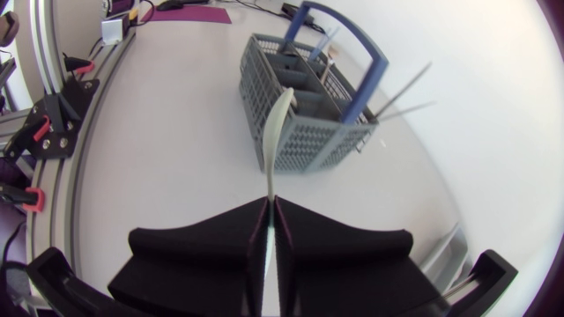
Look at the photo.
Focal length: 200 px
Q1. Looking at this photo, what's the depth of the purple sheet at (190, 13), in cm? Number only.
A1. 61.3

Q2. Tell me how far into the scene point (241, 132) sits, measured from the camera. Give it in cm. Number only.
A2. 32.4

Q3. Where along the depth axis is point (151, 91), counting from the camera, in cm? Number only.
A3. 31.2

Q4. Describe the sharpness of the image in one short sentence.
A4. The image is somewhat soft and blurry.

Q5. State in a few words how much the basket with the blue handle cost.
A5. Can't tell from the photo.

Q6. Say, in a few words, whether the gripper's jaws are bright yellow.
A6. No, they're black.

